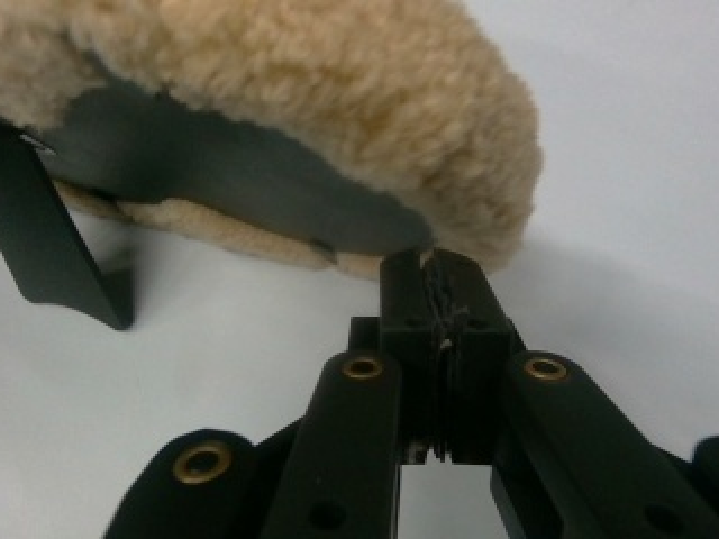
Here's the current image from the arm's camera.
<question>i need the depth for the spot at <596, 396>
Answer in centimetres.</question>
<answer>6.6 cm.</answer>
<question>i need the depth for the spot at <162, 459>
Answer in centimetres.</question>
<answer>5.9 cm.</answer>
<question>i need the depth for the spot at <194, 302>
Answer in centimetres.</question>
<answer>18.2 cm.</answer>
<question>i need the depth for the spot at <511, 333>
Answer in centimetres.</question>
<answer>7.7 cm.</answer>
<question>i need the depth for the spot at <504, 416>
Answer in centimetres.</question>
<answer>7.6 cm.</answer>
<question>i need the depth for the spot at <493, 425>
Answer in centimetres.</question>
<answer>8.0 cm.</answer>
